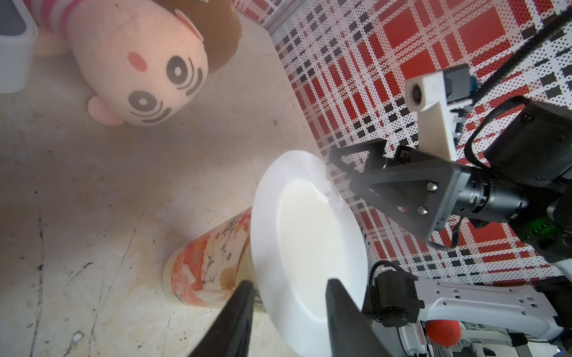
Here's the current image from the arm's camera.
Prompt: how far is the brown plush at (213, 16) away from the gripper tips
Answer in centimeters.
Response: 32.2

